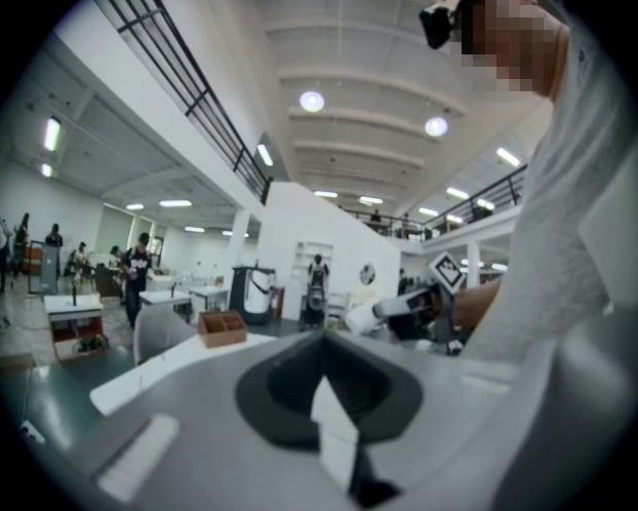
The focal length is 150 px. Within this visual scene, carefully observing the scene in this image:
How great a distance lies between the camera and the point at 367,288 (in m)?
3.77

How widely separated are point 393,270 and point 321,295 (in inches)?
86.20

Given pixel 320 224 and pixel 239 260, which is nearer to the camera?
pixel 239 260

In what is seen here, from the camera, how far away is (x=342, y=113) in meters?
3.96

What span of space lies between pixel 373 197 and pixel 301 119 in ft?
18.17

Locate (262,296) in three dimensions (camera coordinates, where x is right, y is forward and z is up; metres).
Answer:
(-1.050, 2.712, -0.746)

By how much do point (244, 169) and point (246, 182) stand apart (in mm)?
327

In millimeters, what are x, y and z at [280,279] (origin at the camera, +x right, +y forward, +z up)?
(-975, 3833, -611)

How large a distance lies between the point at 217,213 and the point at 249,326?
12.449 feet

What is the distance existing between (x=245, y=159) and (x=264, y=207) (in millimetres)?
1390

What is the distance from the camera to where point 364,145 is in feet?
17.00

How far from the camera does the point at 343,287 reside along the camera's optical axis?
3.78 metres

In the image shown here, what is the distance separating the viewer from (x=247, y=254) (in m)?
6.13

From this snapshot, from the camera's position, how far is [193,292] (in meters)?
2.36

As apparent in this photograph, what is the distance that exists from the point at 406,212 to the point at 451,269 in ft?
28.08

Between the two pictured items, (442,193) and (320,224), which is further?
(442,193)

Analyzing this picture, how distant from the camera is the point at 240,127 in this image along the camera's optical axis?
2.67 metres

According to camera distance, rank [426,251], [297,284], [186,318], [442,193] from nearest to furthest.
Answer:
[186,318]
[297,284]
[426,251]
[442,193]

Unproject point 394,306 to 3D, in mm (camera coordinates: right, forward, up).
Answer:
(122, 229, -83)

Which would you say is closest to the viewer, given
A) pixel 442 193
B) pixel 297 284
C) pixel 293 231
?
pixel 297 284

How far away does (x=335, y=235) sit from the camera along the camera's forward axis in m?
4.02

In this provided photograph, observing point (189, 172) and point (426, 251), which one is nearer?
point (189, 172)

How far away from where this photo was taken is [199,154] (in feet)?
5.47
